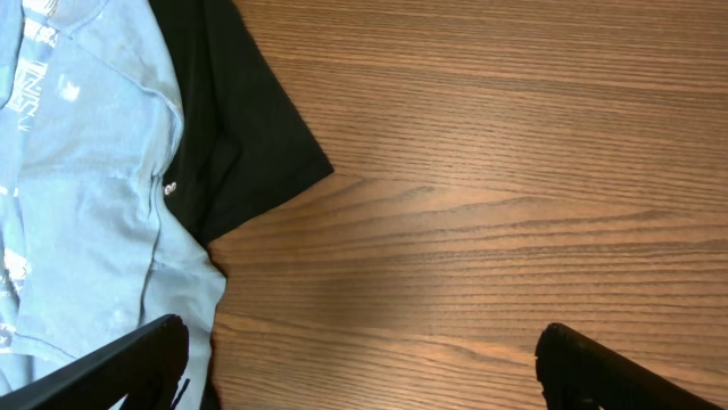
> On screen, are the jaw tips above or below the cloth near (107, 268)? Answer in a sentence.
The jaw tips appear below the cloth near (107, 268) in the image.
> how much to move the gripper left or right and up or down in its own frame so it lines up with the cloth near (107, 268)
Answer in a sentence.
In the end effector's frame, pointing the fingers straight at the cloth near (107, 268) calls for a shift of 18.7 cm left and 8.6 cm down.
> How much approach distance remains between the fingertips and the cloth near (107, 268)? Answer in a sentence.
The cloth near (107, 268) lies ahead of the gripper tips, along the gripper axis, by 14.8 cm.
